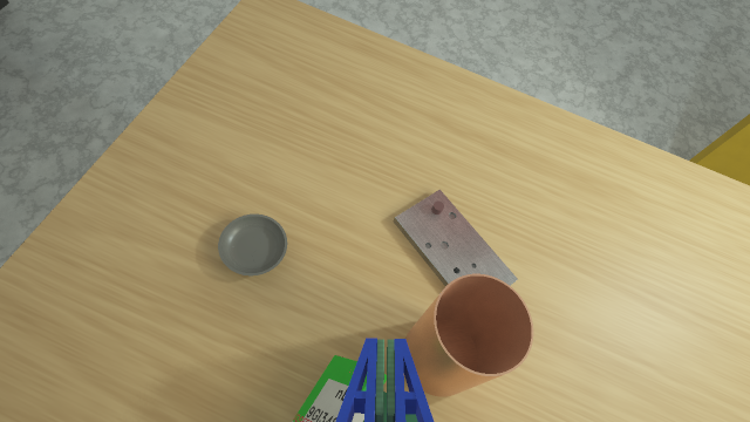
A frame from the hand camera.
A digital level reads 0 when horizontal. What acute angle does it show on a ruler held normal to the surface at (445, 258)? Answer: 90°.
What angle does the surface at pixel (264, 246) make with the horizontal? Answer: 0°.
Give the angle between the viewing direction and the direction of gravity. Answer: 29°.
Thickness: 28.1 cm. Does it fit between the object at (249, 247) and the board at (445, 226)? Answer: No.
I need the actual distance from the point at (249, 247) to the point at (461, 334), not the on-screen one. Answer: 26.6 cm.
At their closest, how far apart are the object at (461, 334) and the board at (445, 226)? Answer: 1.7 cm.
